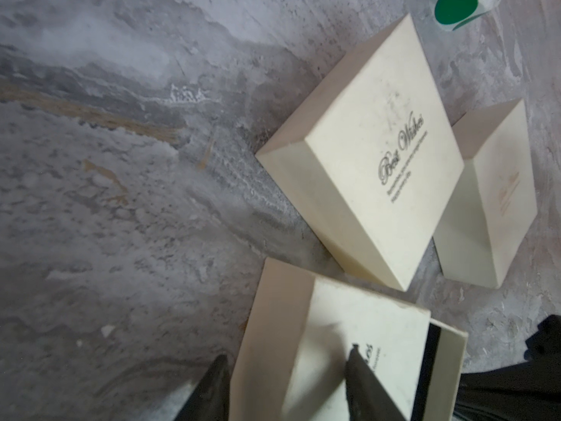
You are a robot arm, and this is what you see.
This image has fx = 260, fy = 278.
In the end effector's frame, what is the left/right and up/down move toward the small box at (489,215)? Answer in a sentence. Jog 0.125 meters right and 0.017 meters up.
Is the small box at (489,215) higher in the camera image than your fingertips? Yes.
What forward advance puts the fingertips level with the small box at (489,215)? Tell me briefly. 0.080 meters.
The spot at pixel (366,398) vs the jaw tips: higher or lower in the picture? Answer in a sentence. The spot at pixel (366,398) is lower in the picture.
